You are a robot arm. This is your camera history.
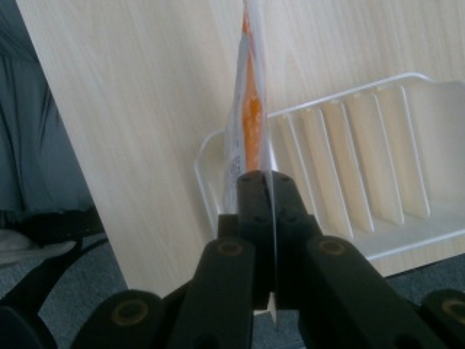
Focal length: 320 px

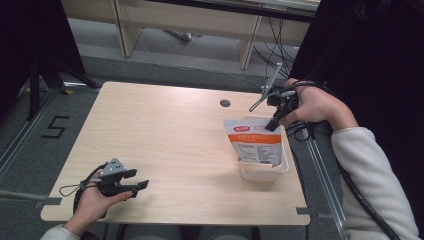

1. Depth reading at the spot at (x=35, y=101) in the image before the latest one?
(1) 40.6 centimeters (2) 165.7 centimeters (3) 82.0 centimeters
1
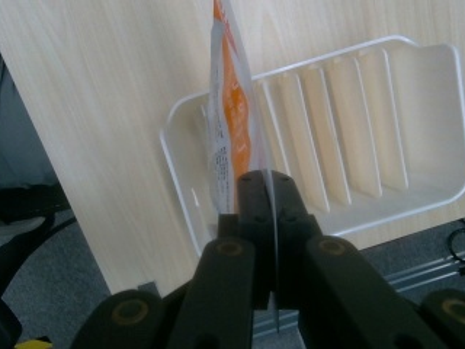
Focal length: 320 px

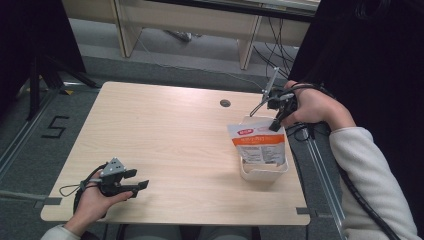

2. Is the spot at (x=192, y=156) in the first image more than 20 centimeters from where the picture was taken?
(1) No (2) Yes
2
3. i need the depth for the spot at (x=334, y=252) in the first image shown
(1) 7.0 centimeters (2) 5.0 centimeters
1
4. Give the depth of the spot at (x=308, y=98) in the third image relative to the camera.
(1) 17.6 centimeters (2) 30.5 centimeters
2
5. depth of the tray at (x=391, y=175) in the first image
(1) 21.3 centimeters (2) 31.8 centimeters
2
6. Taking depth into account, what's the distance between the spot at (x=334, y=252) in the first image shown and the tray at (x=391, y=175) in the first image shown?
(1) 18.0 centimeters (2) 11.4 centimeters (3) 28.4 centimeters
3
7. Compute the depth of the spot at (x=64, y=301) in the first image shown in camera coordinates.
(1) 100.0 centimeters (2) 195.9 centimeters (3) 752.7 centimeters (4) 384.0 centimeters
1
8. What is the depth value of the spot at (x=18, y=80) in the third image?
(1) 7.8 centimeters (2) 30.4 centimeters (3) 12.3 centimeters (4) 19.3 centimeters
2
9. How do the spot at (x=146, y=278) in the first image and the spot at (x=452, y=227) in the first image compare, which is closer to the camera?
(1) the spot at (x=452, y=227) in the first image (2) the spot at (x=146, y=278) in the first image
1
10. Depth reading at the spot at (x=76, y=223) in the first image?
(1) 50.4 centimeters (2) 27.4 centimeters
1
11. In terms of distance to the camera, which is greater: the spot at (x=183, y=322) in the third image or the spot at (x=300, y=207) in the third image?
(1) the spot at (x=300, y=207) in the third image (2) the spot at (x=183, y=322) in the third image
1
